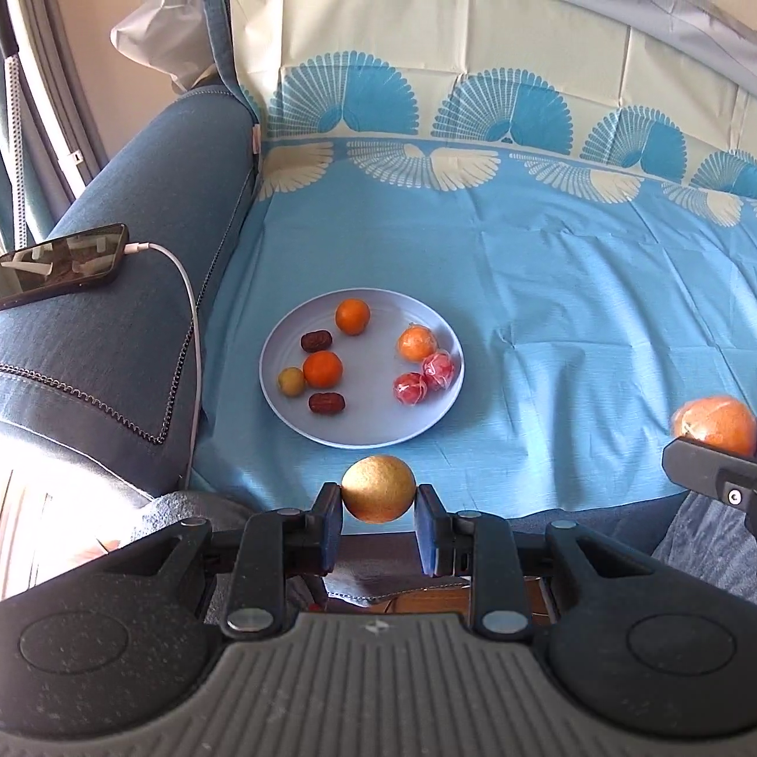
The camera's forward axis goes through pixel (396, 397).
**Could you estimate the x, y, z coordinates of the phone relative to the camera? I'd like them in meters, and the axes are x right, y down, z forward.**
-0.260, -0.116, 0.308

